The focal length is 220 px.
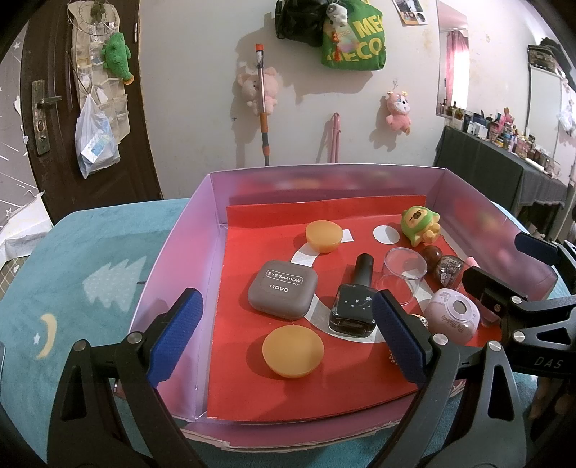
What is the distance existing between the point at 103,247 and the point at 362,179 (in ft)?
1.143

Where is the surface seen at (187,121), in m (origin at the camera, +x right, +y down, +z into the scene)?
(-0.532, -0.586, 1.013)

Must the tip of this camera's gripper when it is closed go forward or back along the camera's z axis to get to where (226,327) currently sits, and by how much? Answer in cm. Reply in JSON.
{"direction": "forward", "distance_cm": 2.0}

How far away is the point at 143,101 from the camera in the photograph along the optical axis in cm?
89.4

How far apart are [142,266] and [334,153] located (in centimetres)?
111.1

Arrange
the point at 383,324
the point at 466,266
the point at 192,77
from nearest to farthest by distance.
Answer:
the point at 383,324
the point at 466,266
the point at 192,77

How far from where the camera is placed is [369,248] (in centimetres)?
22.0

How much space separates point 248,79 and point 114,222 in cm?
91.9

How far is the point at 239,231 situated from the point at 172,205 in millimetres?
141

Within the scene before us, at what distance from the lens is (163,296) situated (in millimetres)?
111

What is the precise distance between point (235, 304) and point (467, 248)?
27.2cm

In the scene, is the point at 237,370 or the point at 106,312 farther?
the point at 106,312

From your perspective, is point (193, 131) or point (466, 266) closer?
point (466, 266)

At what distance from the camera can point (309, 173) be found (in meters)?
0.234

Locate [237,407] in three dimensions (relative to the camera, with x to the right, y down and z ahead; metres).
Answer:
(-0.029, 0.106, 0.099)

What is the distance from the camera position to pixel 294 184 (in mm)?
239

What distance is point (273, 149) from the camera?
1.151 m

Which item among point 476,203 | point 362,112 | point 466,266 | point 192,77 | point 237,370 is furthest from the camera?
point 362,112

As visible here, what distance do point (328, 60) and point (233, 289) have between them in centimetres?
102.7

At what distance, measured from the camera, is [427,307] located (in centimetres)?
14.0

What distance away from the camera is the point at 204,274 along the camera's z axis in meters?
0.181

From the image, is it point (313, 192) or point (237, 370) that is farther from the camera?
point (313, 192)

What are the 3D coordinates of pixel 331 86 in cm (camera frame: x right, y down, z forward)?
(23.0, -73.6, 95.3)

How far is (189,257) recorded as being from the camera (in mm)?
159

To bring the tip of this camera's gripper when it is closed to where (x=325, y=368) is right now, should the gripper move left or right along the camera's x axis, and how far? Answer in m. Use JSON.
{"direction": "right", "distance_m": 0.026}

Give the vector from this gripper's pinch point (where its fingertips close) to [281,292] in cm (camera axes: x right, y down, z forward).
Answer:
(-0.3, 1.1, 2.8)

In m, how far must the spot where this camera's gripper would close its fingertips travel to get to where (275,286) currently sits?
0.034
